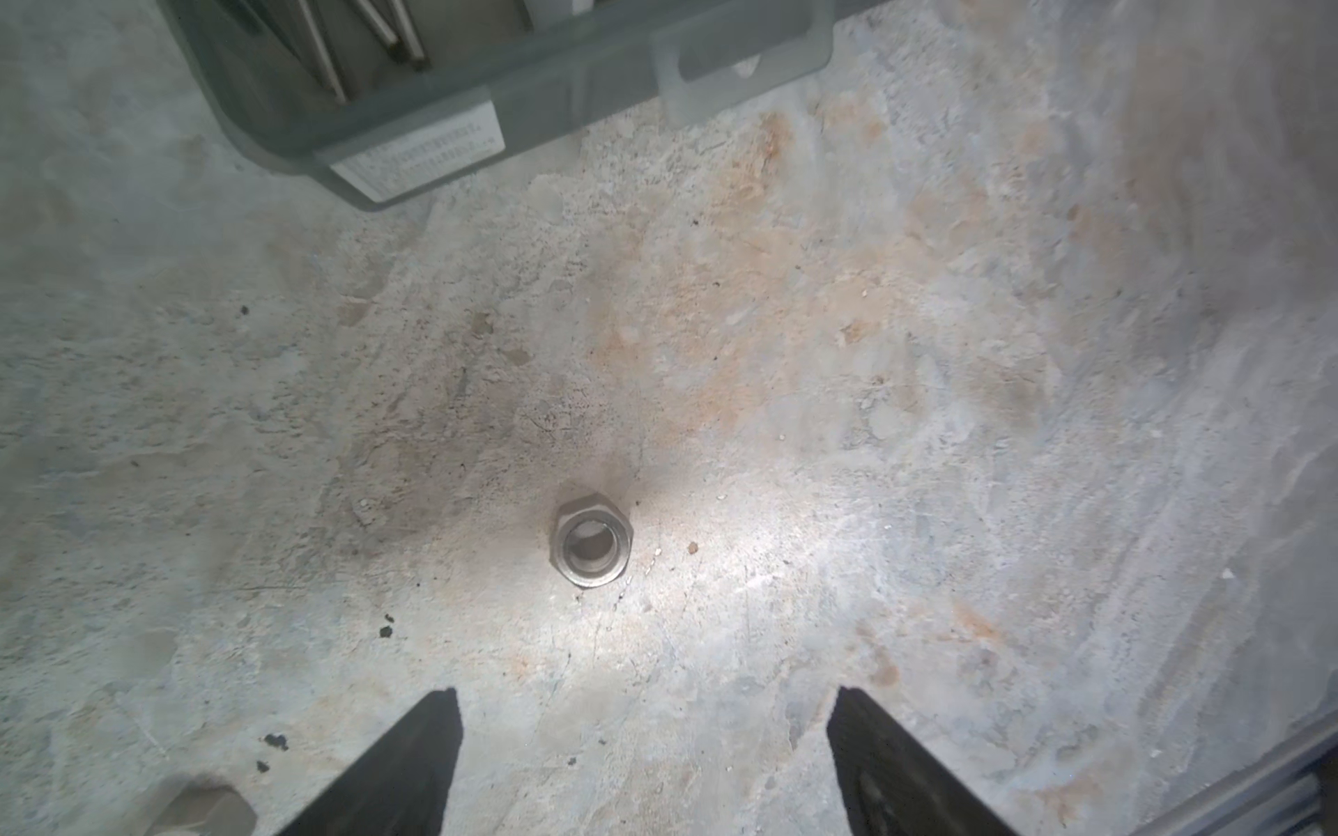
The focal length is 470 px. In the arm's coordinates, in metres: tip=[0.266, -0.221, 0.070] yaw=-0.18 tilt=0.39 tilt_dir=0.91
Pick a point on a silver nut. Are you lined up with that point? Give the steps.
Silver nut: at (592, 532)
Where the gripper would land: (607, 581)
Gap right in the image ≈ -0.005 m
Gap up in the image ≈ 0.018 m
Image right, in the arm's axes = (cos(yaw), sin(yaw)) = (cos(-0.18), sin(-0.18)) = (0.984, -0.179)
Image up, in the arm's axes = (-sin(yaw), cos(yaw)) = (0.179, 0.984)
Move = gap right * image right + gap up * image up = -0.005 * (0.984, -0.179) + 0.018 * (0.179, 0.984) = (-0.002, 0.019) m
New position = tip + move = (0.266, -0.221) + (-0.002, 0.019) = (0.264, -0.202) m
Length of the move = sqrt((-0.002)^2 + 0.019^2) = 0.019 m
Lined up (within 0.02 m)? 0.019 < 0.02, so yes
